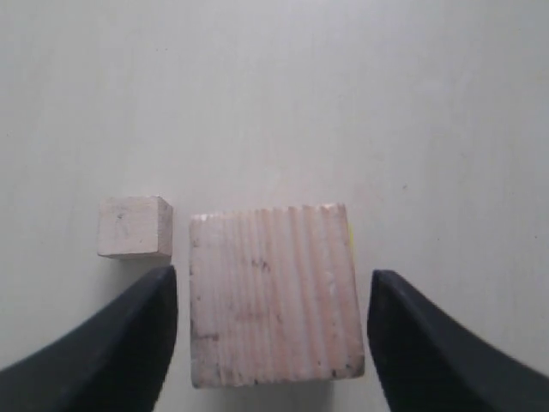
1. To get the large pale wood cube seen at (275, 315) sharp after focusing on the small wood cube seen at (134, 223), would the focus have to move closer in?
yes
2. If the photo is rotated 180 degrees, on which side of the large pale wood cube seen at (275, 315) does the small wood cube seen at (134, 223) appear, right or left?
right
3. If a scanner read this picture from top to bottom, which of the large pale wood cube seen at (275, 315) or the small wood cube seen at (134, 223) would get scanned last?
the large pale wood cube
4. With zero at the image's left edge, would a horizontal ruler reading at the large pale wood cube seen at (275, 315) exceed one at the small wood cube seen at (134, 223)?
yes
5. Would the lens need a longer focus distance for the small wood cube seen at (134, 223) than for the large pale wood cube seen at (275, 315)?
yes
